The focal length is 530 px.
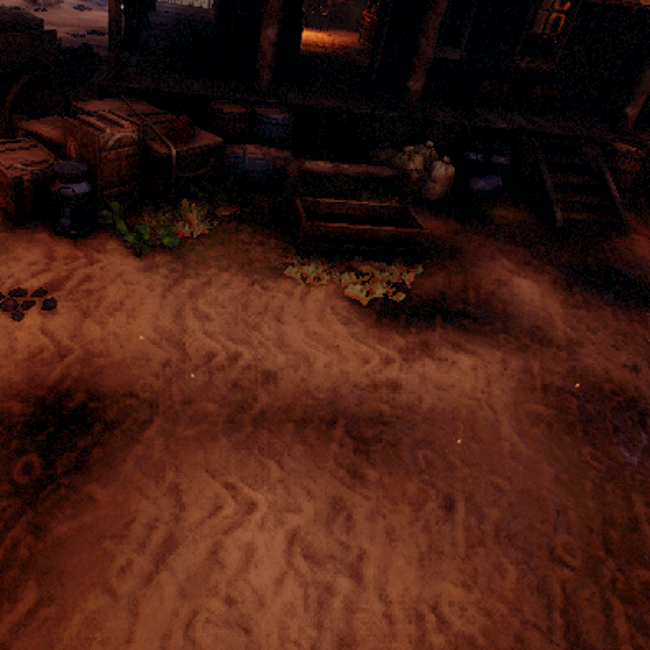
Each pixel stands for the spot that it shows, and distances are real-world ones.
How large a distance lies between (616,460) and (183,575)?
3440 millimetres

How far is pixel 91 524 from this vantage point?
10.7 ft

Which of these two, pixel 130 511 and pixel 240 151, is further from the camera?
pixel 240 151

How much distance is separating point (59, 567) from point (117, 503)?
0.46 m

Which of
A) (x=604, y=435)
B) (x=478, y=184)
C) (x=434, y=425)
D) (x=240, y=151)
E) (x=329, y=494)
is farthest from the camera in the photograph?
(x=478, y=184)

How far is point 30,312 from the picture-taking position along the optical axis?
4.46 metres

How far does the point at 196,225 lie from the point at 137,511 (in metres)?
3.53

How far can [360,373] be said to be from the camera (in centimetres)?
477

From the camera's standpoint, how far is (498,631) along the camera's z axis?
11.0 feet

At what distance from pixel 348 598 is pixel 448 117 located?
749cm

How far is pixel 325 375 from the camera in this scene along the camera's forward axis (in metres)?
4.67

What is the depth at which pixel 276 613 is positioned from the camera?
10.3 feet

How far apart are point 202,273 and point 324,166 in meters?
2.03

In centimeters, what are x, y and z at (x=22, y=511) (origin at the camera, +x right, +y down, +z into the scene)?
(-184, 110, 322)

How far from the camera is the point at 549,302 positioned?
6.35m

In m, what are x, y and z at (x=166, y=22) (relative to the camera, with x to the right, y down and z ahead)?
(-3.89, -7.45, 11.64)

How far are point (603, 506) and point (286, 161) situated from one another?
4437 millimetres

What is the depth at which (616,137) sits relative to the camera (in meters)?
9.26

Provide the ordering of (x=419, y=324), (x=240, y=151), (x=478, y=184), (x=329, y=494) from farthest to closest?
(x=478, y=184)
(x=240, y=151)
(x=419, y=324)
(x=329, y=494)

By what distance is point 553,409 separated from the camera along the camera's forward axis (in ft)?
16.2

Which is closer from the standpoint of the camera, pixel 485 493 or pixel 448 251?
pixel 485 493

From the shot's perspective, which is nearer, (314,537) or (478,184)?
(314,537)

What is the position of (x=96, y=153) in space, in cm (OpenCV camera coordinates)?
(-252, -189, 535)
